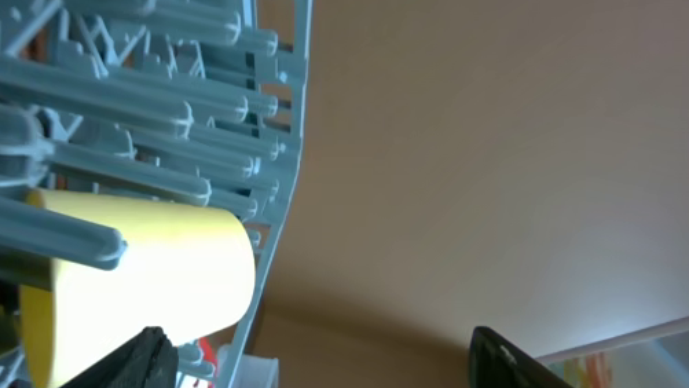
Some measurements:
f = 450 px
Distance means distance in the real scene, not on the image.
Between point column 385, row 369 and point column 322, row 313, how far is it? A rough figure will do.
About 25cm.
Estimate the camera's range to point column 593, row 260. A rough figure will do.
About 66cm.
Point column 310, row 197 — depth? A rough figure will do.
About 68cm.
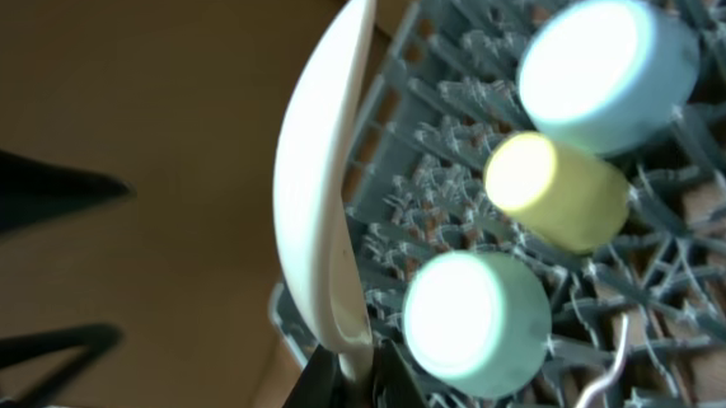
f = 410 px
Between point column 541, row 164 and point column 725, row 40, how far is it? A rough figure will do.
About 15cm.
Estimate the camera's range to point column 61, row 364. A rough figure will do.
About 22cm.
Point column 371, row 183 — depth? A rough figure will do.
About 54cm.
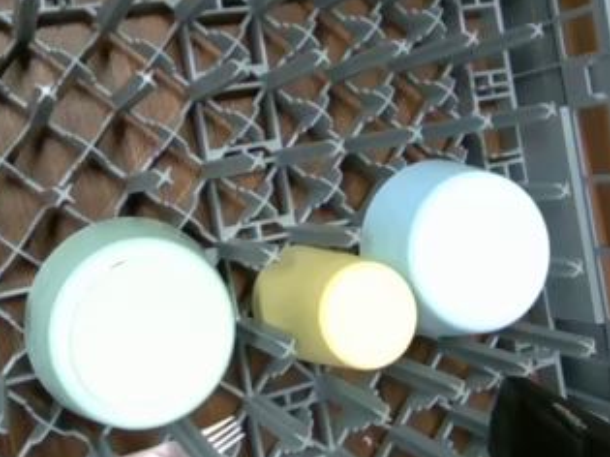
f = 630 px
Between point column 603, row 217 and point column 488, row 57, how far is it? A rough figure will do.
About 15cm.
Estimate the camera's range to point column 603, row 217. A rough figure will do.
About 50cm.
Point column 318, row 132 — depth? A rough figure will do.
About 45cm.
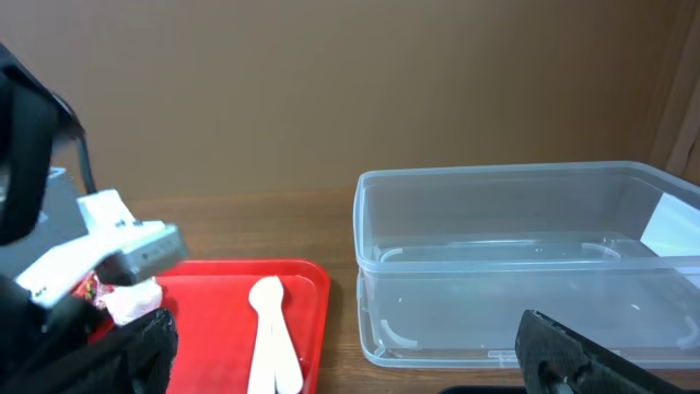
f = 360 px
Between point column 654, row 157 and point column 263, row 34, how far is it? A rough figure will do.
About 67cm.
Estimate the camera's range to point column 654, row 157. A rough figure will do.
About 59cm.
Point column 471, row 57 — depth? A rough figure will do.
About 53cm.
